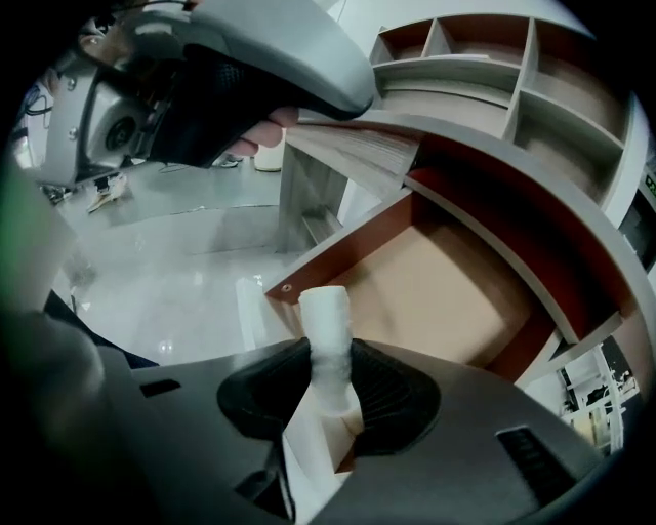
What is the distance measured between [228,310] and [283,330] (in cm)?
62.5

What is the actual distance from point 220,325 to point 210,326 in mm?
45

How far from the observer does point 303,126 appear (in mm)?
351

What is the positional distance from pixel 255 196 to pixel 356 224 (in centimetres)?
88.2

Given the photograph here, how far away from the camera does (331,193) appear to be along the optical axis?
0.792 m

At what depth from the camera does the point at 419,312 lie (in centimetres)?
14.1

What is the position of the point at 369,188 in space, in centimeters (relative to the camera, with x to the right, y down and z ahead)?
(5.2, -10.0, 19.2)

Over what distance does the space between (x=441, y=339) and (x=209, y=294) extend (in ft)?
2.755

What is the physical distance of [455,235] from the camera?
0.157 m

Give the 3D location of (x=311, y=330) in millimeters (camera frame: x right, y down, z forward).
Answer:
(-14, 48, 104)

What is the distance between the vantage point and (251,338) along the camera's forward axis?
10.6 centimetres

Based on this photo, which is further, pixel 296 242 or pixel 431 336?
pixel 296 242

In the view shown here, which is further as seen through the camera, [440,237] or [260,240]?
[260,240]

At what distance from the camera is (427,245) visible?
166mm

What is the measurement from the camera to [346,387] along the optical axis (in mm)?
96

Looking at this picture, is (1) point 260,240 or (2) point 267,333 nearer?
(2) point 267,333

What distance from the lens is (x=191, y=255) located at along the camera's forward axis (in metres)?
0.713

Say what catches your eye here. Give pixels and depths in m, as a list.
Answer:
- open desk drawer [452, 276]: 0.141 m
